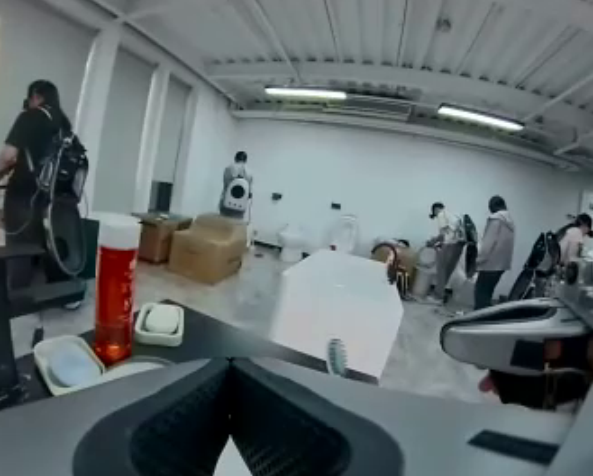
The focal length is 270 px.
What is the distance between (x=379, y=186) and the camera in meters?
4.477

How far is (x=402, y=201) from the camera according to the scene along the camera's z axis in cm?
446.4

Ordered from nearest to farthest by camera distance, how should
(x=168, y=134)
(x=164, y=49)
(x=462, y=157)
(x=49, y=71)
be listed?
(x=49, y=71) → (x=164, y=49) → (x=168, y=134) → (x=462, y=157)

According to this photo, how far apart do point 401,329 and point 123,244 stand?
9.683 feet

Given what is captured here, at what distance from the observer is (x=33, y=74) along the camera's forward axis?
1.460 metres

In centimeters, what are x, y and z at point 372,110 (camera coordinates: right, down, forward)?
(120.6, -189.5, 397.5)

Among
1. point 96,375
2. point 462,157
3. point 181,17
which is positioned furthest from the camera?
point 462,157

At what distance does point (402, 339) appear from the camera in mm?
2542

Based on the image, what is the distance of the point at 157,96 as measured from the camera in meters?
2.936

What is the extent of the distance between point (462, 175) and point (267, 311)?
384.9 centimetres

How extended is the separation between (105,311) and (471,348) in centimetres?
41.2

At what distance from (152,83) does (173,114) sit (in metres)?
0.618

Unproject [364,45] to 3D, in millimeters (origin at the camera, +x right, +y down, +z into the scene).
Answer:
(862, -2114, 2720)

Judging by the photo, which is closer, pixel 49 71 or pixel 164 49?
pixel 49 71

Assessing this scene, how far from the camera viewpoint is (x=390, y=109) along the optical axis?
12.759 ft

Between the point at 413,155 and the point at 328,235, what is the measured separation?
189.6cm

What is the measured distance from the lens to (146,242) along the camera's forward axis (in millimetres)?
2717

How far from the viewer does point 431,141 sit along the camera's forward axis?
4.262 m

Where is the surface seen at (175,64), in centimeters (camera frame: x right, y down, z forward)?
(-154.3, -240.4, 304.9)

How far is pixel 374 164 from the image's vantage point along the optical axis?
444.3 cm

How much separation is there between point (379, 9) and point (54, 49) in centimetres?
307.9

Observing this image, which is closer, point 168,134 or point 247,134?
point 168,134

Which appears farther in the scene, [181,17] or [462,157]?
[462,157]
